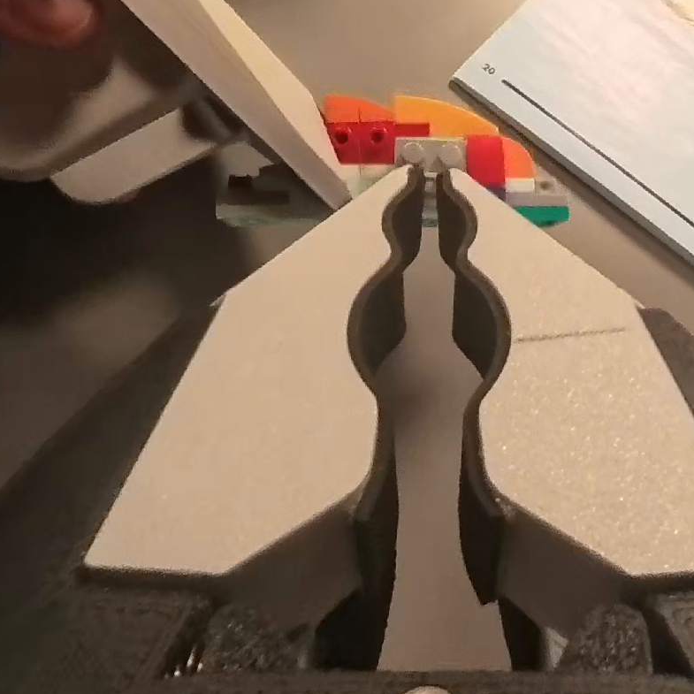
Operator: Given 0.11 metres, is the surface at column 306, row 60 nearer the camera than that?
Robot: No.
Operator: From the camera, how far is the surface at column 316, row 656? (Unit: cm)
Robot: Roughly 18 centimetres.
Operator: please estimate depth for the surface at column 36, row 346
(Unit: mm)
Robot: Roughly 198 millimetres.
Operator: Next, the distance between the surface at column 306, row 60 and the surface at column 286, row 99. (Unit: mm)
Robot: Roughly 78 millimetres.
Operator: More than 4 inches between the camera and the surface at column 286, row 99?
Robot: Yes.
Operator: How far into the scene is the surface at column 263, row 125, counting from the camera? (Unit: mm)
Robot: Roughly 147 millimetres.
